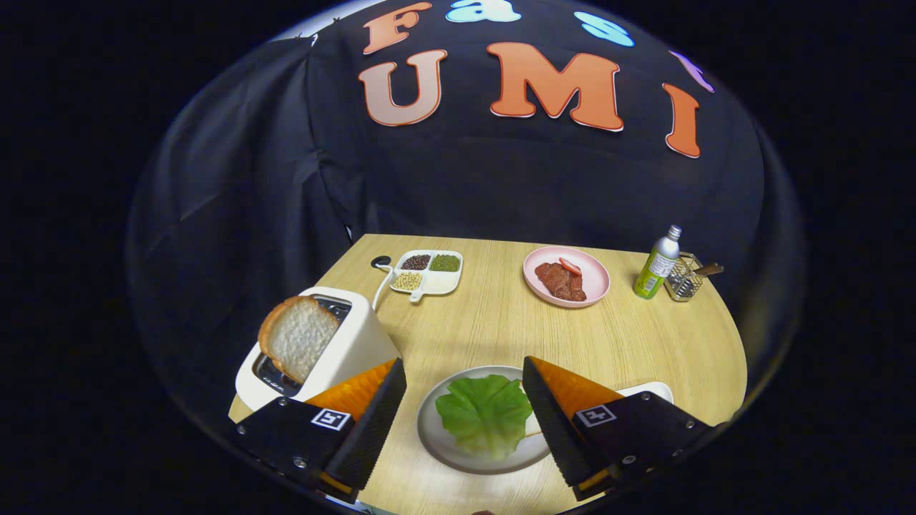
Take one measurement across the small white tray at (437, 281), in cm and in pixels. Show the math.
Real size ~ 15.8 cm
Edges: (392, 276), (460, 276)
Apparent size = 460 - 392 = 68 px
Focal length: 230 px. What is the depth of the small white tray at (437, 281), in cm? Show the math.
Distance from the camera = focal length * real size / apparent size = 230 * 15.8 / 68 = 53.4 cm
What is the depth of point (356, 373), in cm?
19.2
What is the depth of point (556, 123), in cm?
47.5
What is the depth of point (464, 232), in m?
0.823
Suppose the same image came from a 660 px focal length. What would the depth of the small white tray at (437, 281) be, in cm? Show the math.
Distance from the camera = focal length * real size / apparent size = 660 * 15.8 / 68 = 153.4 cm
